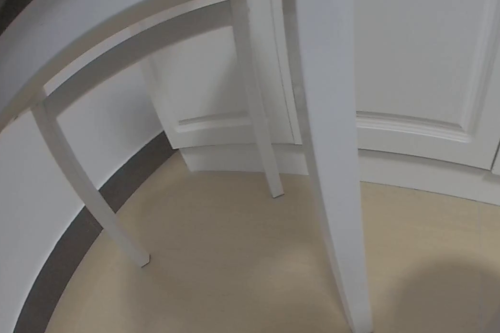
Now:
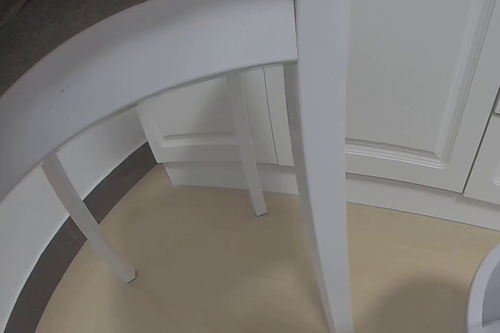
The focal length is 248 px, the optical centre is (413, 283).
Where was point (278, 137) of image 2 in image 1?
[294, 115]
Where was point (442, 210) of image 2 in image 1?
[468, 190]
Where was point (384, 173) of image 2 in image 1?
[405, 149]
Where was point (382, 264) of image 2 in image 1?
[404, 245]
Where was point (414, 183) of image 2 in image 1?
[438, 160]
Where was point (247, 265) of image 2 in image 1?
[261, 247]
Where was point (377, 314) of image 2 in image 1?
[398, 298]
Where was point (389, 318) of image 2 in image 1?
[411, 303]
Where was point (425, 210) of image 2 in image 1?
[450, 190]
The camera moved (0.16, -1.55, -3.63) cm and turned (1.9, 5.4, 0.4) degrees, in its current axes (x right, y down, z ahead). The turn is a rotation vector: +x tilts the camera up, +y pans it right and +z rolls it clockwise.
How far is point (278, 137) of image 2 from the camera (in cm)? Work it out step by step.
In image 1: (294, 115)
Lens distortion: too large to triangulate
Estimated depth ≈ 41.0 cm
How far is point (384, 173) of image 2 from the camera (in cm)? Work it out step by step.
In image 1: (405, 149)
Lens distortion: too large to triangulate
Estimated depth ≈ 47.1 cm
